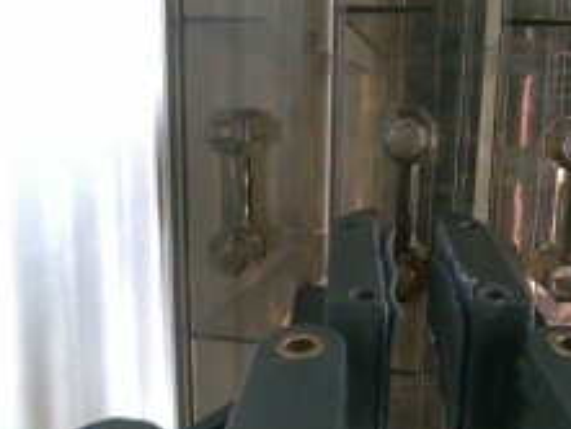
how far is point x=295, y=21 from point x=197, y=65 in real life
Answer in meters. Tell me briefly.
0.023 m or so.

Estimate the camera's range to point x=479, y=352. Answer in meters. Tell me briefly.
I'd say 0.073 m.

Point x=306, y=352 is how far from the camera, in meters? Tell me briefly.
The camera is 0.068 m from point x=306, y=352.

